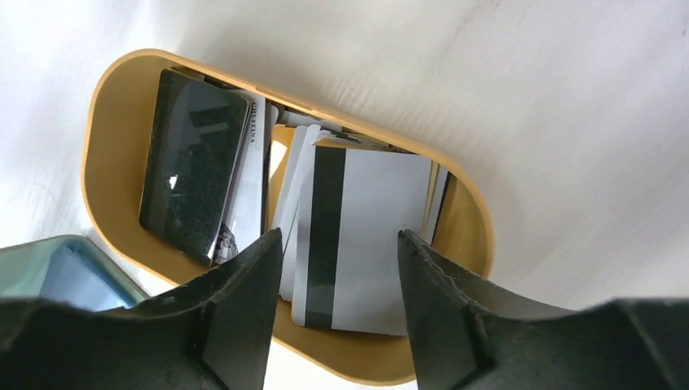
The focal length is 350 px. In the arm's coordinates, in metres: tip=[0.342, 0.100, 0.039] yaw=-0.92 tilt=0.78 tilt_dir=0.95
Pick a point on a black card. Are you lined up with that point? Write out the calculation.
Black card: pixel (192, 175)
Spot straight below the gripper: (342, 232)
Offset right in the image: about -0.075 m
Offset up in the image: about 0.023 m
Image right, in the arm's axes = (cos(yaw), sin(yaw)) = (cos(-0.92), sin(-0.92)) = (0.606, -0.796)
Image up, in the arm's axes = (-sin(yaw), cos(yaw)) = (0.796, 0.606)
Move = offset right * image right + offset up * image up = -0.075 * (0.606, -0.796) + 0.023 * (0.796, 0.606) = (-0.027, 0.074) m
Goal = tip + move = (0.342, 0.100) + (-0.027, 0.074) = (0.315, 0.174) m
Length of the move = sqrt((-0.027)^2 + 0.074^2) = 0.079 m
Lined up (within 0.02 m)? 0.079 >= 0.02, so no
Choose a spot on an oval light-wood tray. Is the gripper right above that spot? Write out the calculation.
Oval light-wood tray: pixel (106, 146)
Spot straight below the gripper: (342, 232)
Offset right in the image: about -0.118 m
Offset up in the image: about 0.037 m
Image right, in the arm's axes = (cos(yaw), sin(yaw)) = (cos(-0.92), sin(-0.92)) = (0.606, -0.796)
Image up, in the arm's axes = (-sin(yaw), cos(yaw)) = (0.796, 0.606)
Move = offset right * image right + offset up * image up = -0.118 * (0.606, -0.796) + 0.037 * (0.796, 0.606) = (-0.042, 0.116) m
Goal = tip + move = (0.342, 0.100) + (-0.042, 0.116) = (0.300, 0.216) m
Length of the move = sqrt((-0.042)^2 + 0.116^2) = 0.123 m
Lined up (within 0.02 m)? 0.123 >= 0.02, so no
